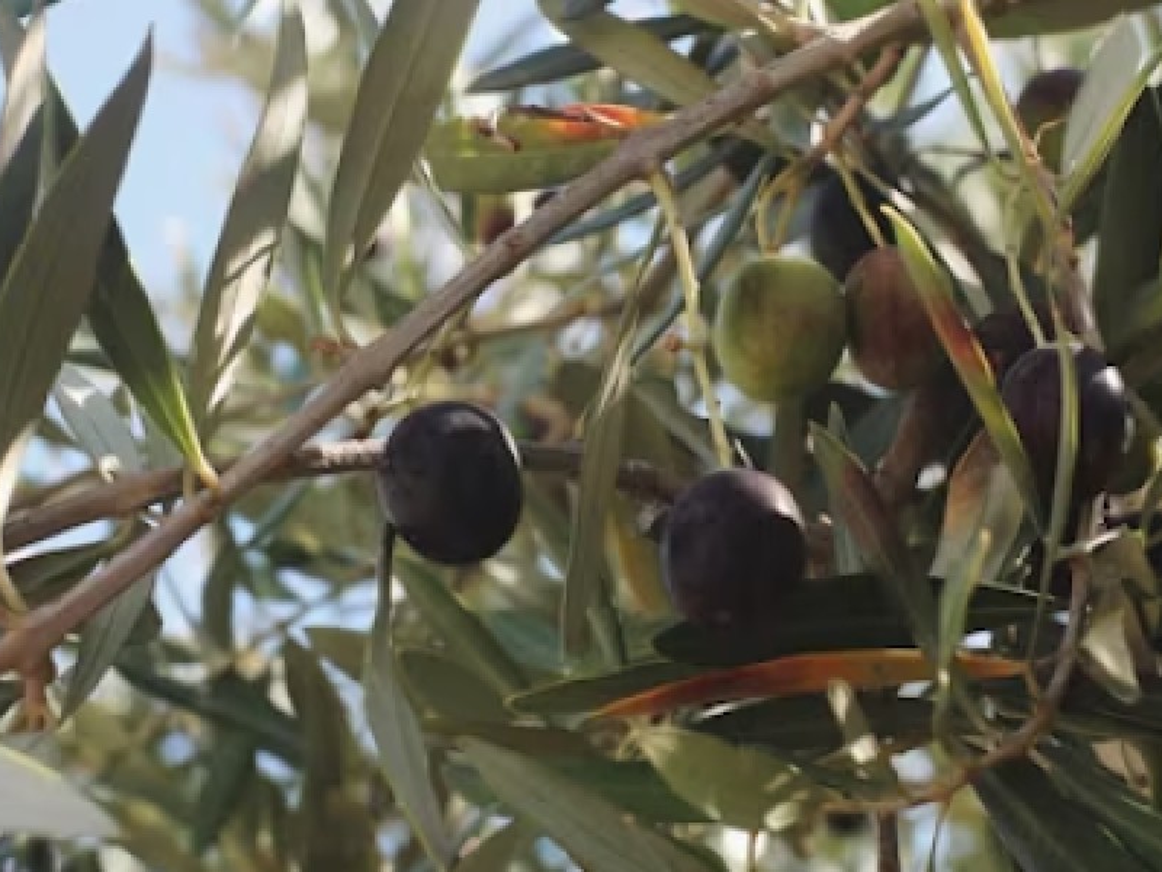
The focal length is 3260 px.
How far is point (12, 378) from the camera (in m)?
0.40
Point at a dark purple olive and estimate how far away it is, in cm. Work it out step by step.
Location: (452, 481)
Endpoints: (435, 403), (465, 564)
Apparent size = √((465 − 435)² + (564 − 403)²) = 164 px
Actual size ≈ 2.1 cm
Depth = focal length × actual size ÷ apparent size = 3260 × 2.1 ÷ 164 = 41.7 cm
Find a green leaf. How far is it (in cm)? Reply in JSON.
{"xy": [50, 288], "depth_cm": 39.1}
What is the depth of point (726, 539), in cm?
39.2
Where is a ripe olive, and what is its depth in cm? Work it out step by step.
Location: (1091, 417)
Endpoints: (1039, 346), (1100, 491)
Apparent size = √((1100 − 1039)² + (491 − 346)²) = 157 px
Actual size ≈ 1.9 cm
Depth = focal length × actual size ÷ apparent size = 3260 × 1.9 ÷ 157 = 39.5 cm
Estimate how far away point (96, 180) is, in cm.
38.2
